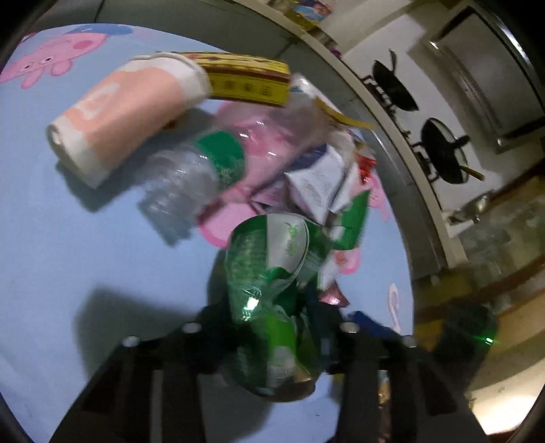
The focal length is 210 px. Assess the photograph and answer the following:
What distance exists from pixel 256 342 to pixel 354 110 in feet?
2.593

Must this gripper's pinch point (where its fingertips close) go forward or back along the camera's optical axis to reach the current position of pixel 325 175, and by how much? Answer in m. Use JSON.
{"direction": "forward", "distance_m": 0.033}

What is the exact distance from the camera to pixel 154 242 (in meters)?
0.109

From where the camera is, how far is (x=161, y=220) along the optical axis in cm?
11.6

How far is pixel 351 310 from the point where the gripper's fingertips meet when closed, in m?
0.136

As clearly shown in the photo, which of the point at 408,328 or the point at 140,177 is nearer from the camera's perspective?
the point at 140,177

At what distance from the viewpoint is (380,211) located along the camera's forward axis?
1.264 ft

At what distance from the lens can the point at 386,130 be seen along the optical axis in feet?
1.873

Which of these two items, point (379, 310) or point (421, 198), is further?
point (421, 198)

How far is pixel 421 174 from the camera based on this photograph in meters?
0.551

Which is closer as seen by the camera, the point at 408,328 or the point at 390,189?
the point at 408,328

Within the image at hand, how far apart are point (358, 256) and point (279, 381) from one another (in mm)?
220

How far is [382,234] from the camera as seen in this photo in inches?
13.92

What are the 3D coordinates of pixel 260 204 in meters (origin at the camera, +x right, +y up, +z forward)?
(-0.008, 0.024, 0.165)

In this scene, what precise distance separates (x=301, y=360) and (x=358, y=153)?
202 millimetres

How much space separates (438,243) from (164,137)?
2.772 ft

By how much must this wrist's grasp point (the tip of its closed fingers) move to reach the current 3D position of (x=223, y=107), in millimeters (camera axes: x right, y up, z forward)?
(-49, 169, 56)

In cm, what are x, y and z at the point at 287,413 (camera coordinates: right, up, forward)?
(1.4, -14.7, 12.4)

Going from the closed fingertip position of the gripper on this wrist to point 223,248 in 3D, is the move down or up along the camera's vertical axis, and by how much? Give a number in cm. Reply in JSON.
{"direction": "up", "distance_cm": 2.5}

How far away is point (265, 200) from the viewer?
0.513 feet

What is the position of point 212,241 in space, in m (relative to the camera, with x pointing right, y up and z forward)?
(-0.038, -0.005, 0.135)

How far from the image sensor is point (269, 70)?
0.106 metres

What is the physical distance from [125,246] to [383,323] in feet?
1.091

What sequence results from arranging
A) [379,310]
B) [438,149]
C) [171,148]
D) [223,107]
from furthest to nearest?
[438,149] > [379,310] > [223,107] > [171,148]

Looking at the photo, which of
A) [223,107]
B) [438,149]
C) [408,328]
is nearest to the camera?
[223,107]

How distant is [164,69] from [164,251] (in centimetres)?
10.7

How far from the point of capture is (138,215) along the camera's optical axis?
106 millimetres
